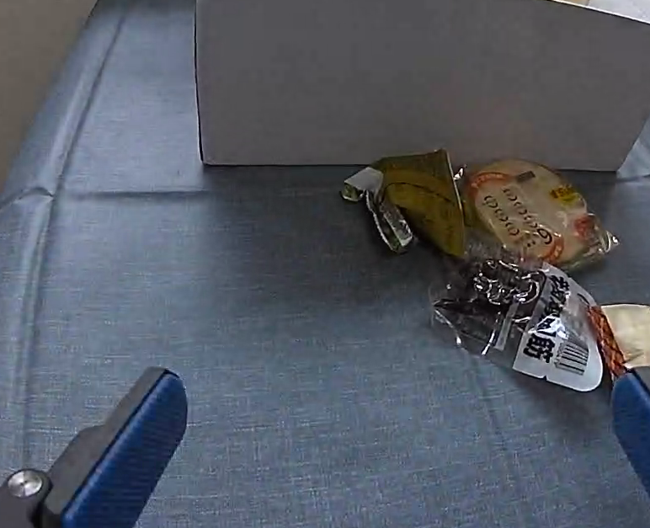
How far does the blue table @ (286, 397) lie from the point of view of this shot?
21.3 centimetres.
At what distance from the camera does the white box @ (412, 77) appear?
25.1 centimetres.
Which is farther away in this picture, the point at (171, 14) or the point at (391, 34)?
The point at (171, 14).
